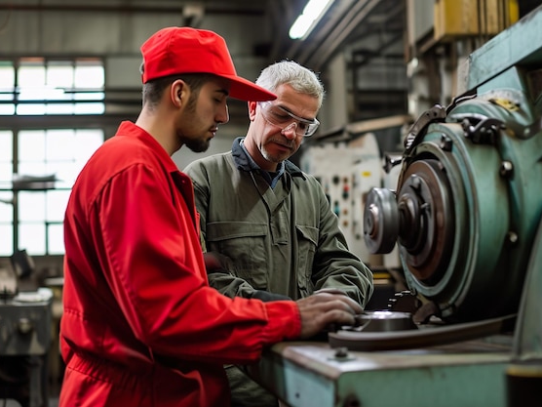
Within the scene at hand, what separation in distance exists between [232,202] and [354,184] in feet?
12.2

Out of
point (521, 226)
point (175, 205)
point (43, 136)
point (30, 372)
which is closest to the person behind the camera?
point (521, 226)

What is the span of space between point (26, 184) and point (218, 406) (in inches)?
230

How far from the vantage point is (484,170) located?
113 centimetres

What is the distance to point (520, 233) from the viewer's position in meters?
1.10

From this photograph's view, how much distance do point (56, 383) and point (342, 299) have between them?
6.45 metres

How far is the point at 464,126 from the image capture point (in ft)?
3.85

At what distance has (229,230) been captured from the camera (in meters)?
1.73

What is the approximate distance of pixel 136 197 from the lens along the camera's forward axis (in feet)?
3.87

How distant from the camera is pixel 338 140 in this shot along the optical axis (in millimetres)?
5855

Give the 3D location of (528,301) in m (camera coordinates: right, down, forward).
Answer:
(0.34, 0.13, 0.97)

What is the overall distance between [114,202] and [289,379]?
0.40m

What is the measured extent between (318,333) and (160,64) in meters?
0.58

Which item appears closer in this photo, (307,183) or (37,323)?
(307,183)

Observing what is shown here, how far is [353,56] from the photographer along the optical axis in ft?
26.6

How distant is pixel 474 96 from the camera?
54.4 inches

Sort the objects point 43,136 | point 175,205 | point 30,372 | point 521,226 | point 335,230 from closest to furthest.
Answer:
1. point 521,226
2. point 175,205
3. point 335,230
4. point 30,372
5. point 43,136

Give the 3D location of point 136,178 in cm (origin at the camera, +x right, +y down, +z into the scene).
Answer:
(-22, -4, 121)

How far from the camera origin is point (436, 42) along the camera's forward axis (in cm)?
434

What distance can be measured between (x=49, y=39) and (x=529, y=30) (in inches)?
318

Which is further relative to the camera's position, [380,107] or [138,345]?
[380,107]

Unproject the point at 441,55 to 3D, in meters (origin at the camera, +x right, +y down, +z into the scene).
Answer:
(1.07, -0.93, 4.59)

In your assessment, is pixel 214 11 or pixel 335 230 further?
pixel 214 11
